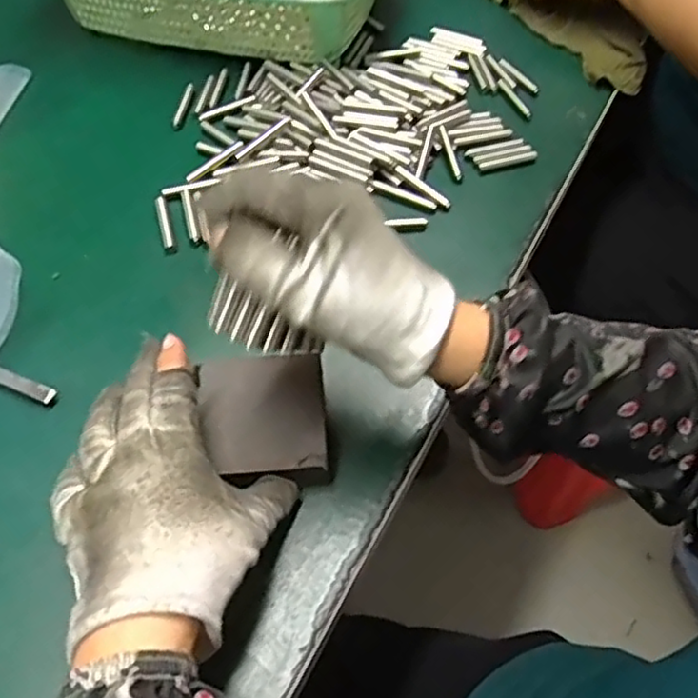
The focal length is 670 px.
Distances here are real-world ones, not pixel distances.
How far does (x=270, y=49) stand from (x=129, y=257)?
22.7cm

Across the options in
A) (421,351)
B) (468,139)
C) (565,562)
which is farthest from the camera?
(565,562)

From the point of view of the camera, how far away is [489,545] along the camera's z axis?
109.0 cm

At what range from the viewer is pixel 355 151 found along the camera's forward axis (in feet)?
1.582

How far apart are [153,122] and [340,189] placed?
0.318 m

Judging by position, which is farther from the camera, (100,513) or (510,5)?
(510,5)

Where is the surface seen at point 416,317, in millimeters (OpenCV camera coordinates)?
(28, -13, 276)

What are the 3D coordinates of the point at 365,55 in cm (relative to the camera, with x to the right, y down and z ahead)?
(1.4, -25.2, 56.5)

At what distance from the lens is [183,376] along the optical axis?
0.332 m

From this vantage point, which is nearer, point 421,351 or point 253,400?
point 421,351

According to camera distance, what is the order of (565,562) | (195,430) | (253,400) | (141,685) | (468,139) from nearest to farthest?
(141,685) → (195,430) → (253,400) → (468,139) → (565,562)

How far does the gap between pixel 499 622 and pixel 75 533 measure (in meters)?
0.924

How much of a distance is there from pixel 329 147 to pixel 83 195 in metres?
0.178

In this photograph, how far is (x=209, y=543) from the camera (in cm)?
28.2

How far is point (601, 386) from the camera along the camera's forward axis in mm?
296

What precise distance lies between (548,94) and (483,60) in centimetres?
6.5

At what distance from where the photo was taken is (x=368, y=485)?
0.360 meters

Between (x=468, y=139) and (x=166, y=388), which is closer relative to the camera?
(x=166, y=388)

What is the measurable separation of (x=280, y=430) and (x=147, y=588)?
10.9cm

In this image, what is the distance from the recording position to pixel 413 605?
1.093 m

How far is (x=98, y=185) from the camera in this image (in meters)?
0.489

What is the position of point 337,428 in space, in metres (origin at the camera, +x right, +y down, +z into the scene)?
(-0.006, 0.045, 0.384)

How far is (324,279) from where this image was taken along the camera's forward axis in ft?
0.856
